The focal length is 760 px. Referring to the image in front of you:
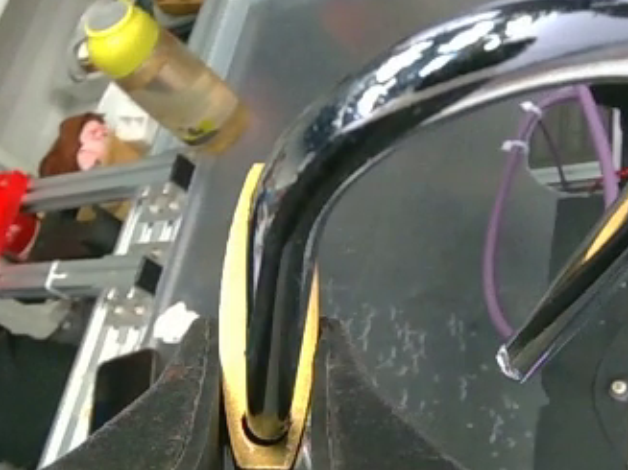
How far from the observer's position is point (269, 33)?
32.22 inches

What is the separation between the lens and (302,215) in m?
0.093

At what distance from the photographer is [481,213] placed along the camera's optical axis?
55.3 centimetres

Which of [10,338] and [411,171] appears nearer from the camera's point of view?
[411,171]

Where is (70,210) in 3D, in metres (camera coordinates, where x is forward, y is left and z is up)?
(0.866, 0.281, 0.029)

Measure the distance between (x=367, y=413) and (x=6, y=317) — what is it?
104.8 cm

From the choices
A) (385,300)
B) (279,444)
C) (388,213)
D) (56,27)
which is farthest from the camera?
(56,27)

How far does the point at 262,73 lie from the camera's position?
0.791m

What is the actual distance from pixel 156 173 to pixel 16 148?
1.742 meters

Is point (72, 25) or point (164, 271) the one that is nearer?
point (164, 271)

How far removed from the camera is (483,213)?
0.552 m

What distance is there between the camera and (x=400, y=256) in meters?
0.578

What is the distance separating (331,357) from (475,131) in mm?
501

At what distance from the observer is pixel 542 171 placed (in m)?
0.541

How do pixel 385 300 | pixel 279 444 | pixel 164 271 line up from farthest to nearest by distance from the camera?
1. pixel 164 271
2. pixel 385 300
3. pixel 279 444

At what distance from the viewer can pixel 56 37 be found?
2521 mm

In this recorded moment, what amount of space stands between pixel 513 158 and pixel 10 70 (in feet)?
7.068

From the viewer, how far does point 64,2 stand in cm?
256.7

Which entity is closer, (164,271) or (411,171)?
(411,171)

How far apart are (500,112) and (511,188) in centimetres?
7.2

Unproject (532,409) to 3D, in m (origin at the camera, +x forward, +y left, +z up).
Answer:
(0.465, -0.135, -0.108)

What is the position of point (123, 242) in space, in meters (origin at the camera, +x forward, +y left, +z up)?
(0.790, 0.199, -0.008)

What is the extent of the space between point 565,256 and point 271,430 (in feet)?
1.380
